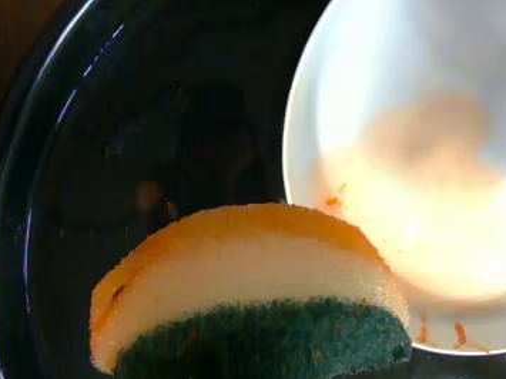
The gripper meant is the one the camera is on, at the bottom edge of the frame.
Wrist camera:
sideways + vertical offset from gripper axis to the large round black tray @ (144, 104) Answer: Move 4.8 cm left and 2.8 cm up.
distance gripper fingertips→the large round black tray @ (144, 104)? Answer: 13.1 cm from the fingertips.
